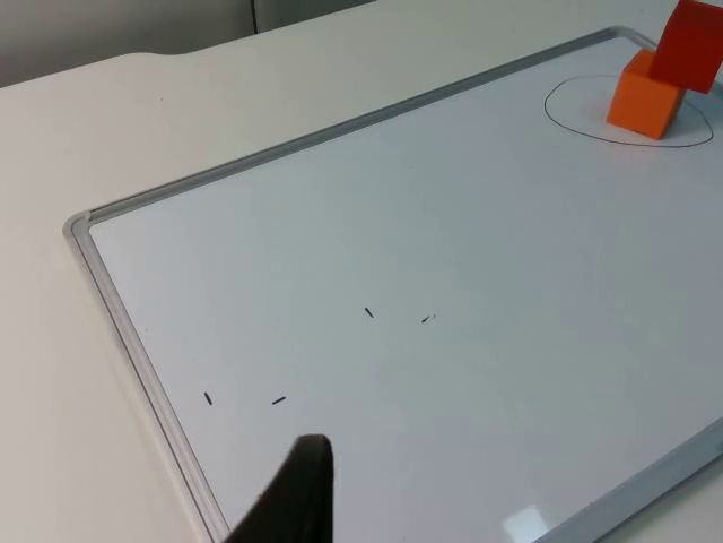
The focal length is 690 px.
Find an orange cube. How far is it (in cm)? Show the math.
Location: (646, 102)
Endpoints: (618, 82), (679, 104)
Apparent size = sqrt((679 - 618)^2 + (104 - 82)^2) = 65 px
Real size ≈ 5.2 cm
Depth = focal length * real size / apparent size = 690 * 5.2 / 65 = 55.2 cm
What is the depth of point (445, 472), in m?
0.41
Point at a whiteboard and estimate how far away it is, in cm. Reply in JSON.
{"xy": [468, 287], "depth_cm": 49.9}
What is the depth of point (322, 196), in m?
0.57
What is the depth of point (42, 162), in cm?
59.9
